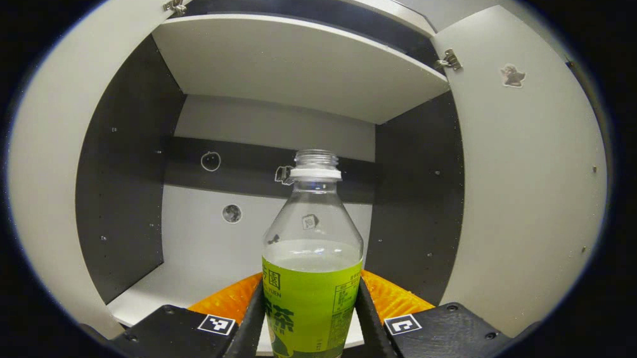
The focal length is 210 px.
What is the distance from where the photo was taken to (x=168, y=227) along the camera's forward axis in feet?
1.070

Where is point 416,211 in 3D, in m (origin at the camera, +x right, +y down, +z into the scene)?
(0.177, 0.067, 0.338)

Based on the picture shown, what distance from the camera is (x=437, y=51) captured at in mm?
267

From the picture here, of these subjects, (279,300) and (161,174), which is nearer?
(279,300)

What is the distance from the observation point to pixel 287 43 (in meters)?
0.222

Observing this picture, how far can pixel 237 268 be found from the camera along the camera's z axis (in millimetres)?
371

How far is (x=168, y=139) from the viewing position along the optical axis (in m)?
0.322

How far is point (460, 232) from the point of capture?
0.231 meters

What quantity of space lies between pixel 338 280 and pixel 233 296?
0.204 feet

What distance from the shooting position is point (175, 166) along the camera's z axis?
34.0cm

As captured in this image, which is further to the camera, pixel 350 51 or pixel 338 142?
pixel 338 142

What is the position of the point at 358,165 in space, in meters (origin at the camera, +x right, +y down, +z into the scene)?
(0.094, -0.036, 0.479)

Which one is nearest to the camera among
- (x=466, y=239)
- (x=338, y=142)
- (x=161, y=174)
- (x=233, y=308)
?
(x=233, y=308)

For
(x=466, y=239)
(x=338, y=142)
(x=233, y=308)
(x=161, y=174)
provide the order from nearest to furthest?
(x=233, y=308), (x=466, y=239), (x=161, y=174), (x=338, y=142)

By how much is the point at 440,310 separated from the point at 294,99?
43.7 centimetres

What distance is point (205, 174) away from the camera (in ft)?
1.191

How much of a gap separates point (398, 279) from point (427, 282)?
0.275 ft

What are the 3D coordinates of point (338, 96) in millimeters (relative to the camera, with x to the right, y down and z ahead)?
(39, -186, 378)

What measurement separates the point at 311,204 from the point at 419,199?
292 mm

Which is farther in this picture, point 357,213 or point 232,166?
point 357,213

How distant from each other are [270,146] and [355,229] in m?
0.340

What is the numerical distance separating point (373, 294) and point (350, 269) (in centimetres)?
2.5

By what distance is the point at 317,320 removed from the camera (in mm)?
87
